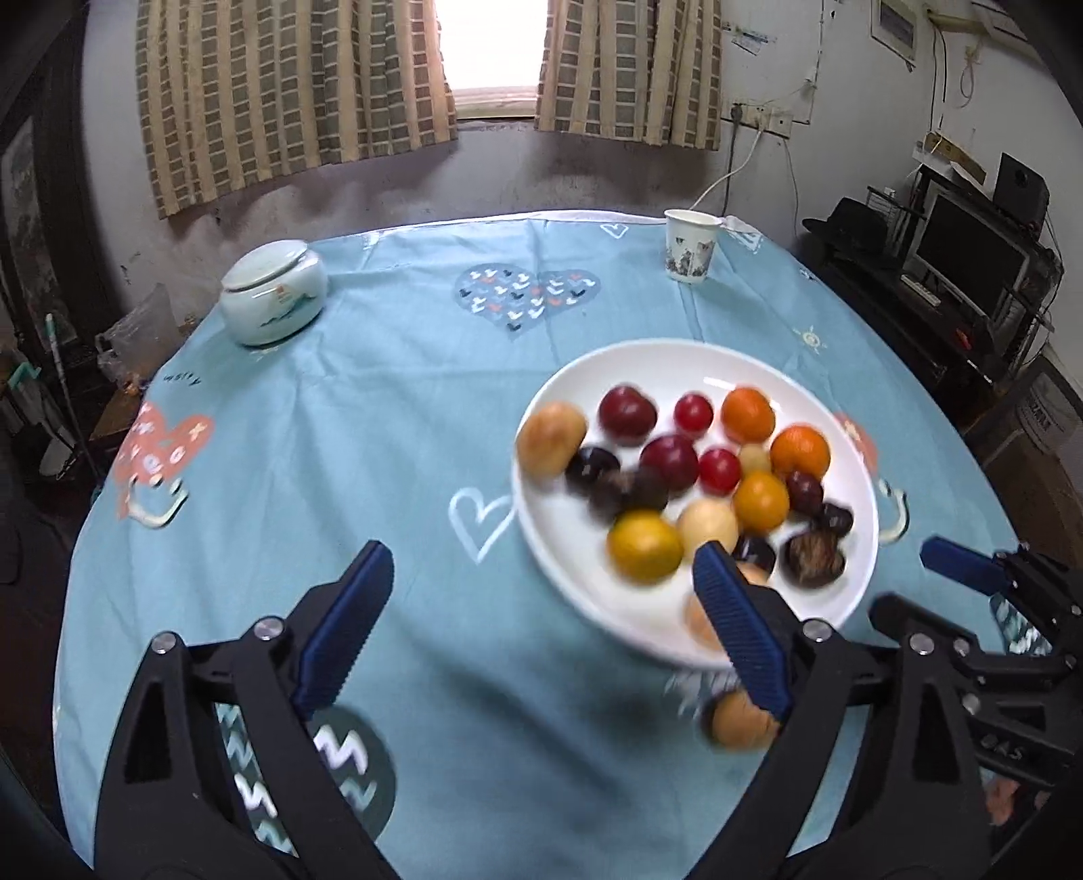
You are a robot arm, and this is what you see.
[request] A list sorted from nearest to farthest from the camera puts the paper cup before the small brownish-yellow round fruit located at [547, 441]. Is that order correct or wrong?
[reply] Wrong
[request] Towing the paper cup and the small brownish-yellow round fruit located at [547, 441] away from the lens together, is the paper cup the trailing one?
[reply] No
